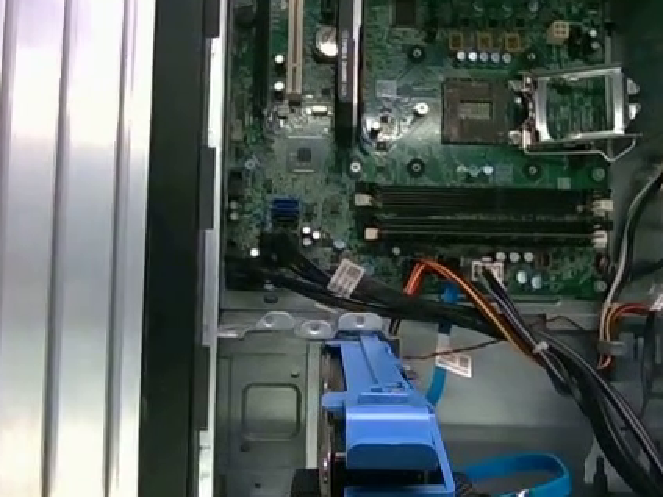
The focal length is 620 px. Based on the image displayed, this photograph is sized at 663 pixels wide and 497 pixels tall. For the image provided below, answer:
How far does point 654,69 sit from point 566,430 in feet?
0.76

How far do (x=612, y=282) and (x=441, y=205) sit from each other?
119 mm

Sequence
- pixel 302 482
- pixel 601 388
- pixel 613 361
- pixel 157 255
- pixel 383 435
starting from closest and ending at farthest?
pixel 383 435 → pixel 302 482 → pixel 157 255 → pixel 601 388 → pixel 613 361

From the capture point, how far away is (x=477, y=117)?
0.40 m

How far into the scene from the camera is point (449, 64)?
0.40 m

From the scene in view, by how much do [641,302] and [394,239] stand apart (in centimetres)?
16.8

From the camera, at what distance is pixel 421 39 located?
1.329 feet

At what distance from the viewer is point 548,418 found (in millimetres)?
402

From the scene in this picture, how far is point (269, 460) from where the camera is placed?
1.293 feet

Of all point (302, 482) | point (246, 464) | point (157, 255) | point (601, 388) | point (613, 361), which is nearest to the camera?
point (302, 482)

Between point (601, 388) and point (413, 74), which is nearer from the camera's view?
point (601, 388)

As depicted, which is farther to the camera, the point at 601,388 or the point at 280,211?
the point at 280,211

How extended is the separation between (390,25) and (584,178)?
160mm

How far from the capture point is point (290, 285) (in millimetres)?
341

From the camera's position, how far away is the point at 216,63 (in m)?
0.24

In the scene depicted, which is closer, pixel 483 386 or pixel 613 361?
pixel 613 361

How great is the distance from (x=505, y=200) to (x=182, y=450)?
0.25 meters

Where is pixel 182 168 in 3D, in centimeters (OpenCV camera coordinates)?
(-5.6, -3.0, 23.5)

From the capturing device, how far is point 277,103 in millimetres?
398

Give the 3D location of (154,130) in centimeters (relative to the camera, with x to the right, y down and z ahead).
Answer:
(-6.7, -4.4, 23.5)

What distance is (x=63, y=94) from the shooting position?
417 millimetres

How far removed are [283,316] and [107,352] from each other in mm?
203

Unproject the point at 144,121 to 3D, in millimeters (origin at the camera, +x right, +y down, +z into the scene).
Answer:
(-125, -85, 416)
